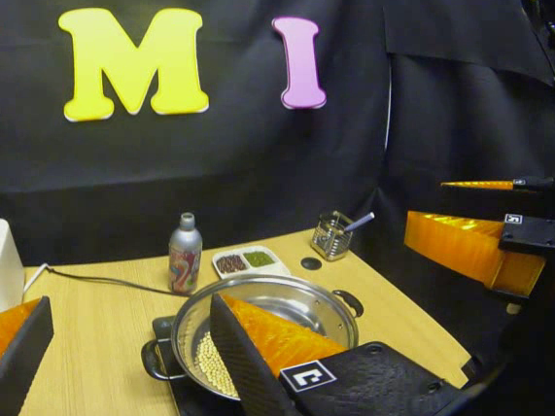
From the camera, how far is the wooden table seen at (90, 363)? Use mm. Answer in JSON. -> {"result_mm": 327}
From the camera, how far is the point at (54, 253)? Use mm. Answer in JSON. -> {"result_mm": 591}
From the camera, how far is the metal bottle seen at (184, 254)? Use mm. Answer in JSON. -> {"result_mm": 497}
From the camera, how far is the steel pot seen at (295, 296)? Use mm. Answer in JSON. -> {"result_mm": 503}
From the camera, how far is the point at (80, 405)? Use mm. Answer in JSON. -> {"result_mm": 256}
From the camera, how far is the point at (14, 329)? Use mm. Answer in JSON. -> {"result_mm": 81}
